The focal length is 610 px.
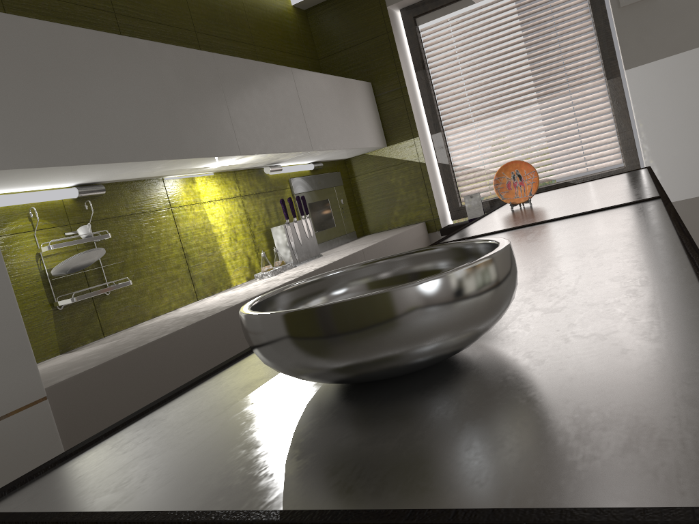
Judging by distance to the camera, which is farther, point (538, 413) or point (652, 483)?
point (538, 413)

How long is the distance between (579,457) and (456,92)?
12.7 ft

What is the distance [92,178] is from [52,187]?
13 centimetres

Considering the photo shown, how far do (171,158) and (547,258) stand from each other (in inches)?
58.1

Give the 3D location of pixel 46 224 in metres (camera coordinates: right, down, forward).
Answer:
(-1.01, -0.12, 2.03)

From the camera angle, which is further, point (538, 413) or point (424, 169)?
point (424, 169)

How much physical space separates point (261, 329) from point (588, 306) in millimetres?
384

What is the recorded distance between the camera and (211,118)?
7.84 feet

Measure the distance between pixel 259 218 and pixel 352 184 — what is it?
122cm

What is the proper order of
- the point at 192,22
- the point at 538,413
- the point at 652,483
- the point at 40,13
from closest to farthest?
the point at 652,483, the point at 538,413, the point at 40,13, the point at 192,22

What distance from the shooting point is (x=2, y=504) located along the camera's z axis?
1.84 feet

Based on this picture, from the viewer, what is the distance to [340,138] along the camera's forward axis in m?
3.41

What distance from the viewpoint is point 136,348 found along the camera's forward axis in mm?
1672

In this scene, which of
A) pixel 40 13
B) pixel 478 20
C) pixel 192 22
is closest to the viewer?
pixel 40 13

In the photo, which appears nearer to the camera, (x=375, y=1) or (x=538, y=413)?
(x=538, y=413)

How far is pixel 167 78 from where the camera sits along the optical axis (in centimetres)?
220

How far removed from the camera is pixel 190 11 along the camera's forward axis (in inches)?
117

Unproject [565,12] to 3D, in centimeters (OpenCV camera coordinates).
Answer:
(130, -150, 363)

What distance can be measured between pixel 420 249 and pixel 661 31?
3079mm

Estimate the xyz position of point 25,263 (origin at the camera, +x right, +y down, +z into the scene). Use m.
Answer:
(-1.03, 0.00, 1.93)

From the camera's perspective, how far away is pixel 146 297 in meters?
2.36

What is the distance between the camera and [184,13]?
2.91 meters

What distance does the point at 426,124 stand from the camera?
13.6 ft
